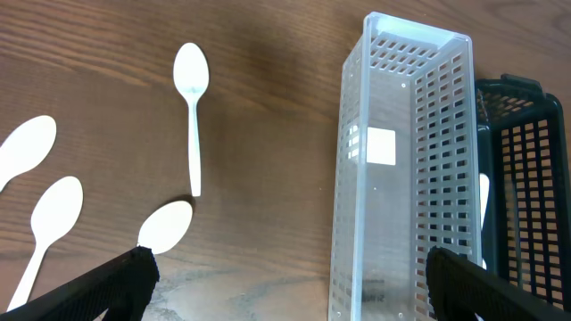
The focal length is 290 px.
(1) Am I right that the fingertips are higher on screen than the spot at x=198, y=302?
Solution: yes
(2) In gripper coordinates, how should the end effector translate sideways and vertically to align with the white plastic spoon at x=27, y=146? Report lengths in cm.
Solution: left by 25.5 cm / down by 3.9 cm
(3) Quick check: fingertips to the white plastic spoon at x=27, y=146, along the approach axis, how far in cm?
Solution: ~18.7 cm
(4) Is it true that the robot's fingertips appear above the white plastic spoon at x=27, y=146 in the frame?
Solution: no
